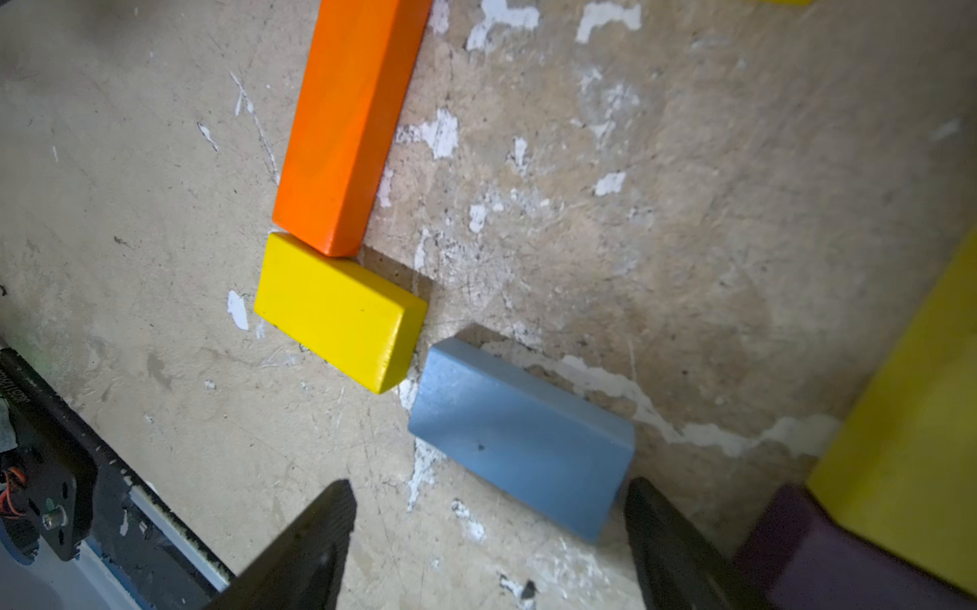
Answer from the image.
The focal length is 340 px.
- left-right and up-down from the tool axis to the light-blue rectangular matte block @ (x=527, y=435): 1.1cm right / 1.6cm up.
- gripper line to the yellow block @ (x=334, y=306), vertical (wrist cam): 3.7cm up.
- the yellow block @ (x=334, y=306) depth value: 11.2cm.
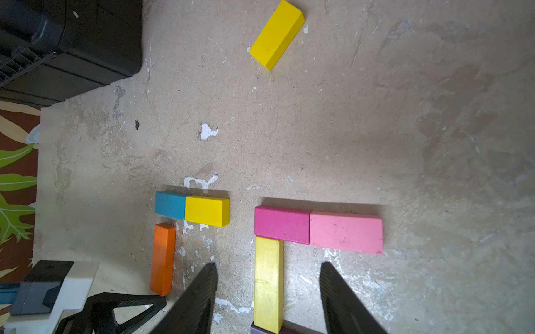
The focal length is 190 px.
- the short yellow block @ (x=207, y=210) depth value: 23.3cm.
